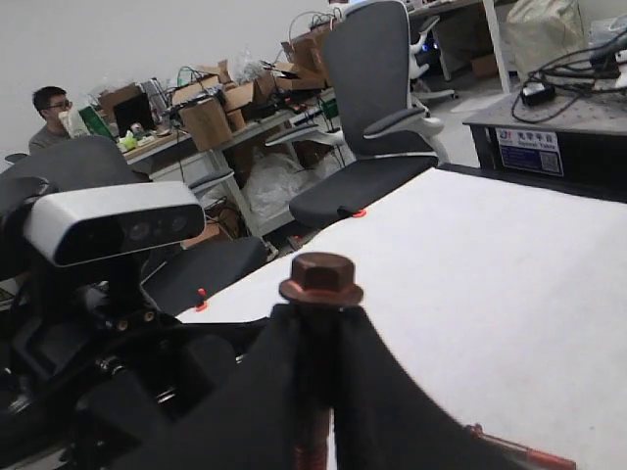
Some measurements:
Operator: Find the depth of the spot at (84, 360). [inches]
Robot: 7.8
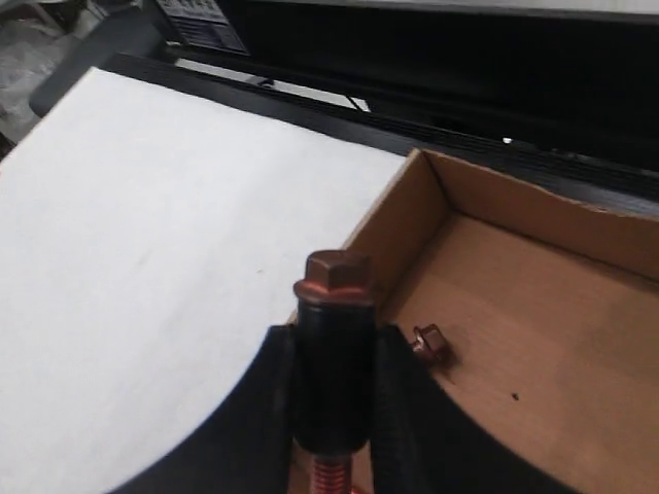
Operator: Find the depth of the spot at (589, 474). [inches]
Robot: 7.1
